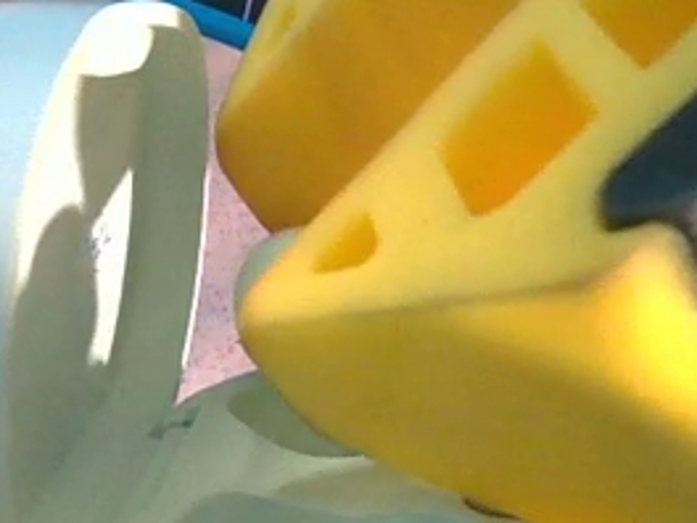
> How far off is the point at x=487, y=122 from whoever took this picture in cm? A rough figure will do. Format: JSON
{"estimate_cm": 6}
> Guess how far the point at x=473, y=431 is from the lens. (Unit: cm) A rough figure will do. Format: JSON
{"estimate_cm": 6}
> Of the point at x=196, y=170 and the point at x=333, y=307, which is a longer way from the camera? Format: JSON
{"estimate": "point at x=196, y=170"}
